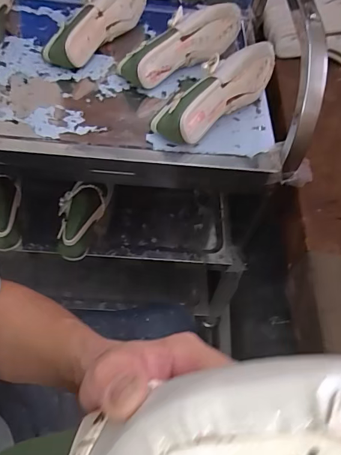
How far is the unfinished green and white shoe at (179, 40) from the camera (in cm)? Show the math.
Edge pixels: (117, 72), (240, 11)
Physical size across the view ≈ 23.5 cm
Size in pixels = sqrt((240 - 117)^2 + (72 - 11)^2) = 137 px
Focal length ≈ 390 px
Distance = focal length * physical size / size in pixels = 390 * 23.5 / 137 = 66.9 cm
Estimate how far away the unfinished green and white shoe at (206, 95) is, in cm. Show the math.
Edge pixels: (152, 131), (272, 44)
Physical size across the view ≈ 22.5 cm
Size in pixels = sqrt((272 - 152)^2 + (131 - 44)^2) = 148 px
Distance = focal length * physical size / size in pixels = 390 * 22.5 / 148 = 59.3 cm
